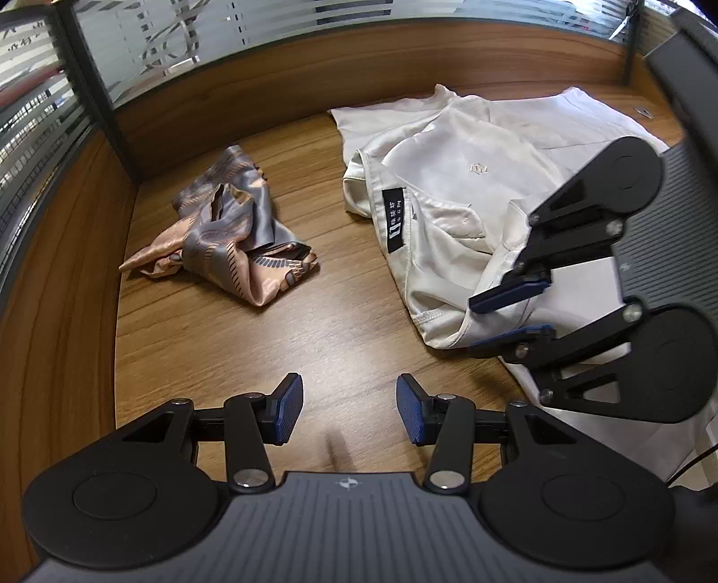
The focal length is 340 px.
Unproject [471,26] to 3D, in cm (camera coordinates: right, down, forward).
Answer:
(20.0, -44.9, 39.1)

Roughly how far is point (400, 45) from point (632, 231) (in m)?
0.467

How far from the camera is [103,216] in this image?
297 millimetres

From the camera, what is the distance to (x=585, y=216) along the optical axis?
130 millimetres

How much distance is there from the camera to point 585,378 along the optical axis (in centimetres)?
10.8

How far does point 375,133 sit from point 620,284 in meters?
0.356

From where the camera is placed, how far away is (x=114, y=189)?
0.333m

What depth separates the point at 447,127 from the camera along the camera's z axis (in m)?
0.374

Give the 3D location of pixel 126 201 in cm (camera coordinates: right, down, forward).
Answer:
(-30.4, -12.8, 36.3)

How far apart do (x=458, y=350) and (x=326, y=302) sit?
106 millimetres

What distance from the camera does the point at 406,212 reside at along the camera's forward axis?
259mm

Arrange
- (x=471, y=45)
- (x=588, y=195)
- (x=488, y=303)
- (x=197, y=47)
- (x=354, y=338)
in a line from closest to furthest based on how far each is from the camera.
1. (x=588, y=195)
2. (x=488, y=303)
3. (x=354, y=338)
4. (x=197, y=47)
5. (x=471, y=45)

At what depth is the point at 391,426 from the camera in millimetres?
196

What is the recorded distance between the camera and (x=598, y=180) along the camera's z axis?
0.122 metres

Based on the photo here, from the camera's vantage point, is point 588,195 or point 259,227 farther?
point 259,227

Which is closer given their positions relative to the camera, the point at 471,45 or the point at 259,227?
the point at 259,227

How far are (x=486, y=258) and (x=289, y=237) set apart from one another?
170mm
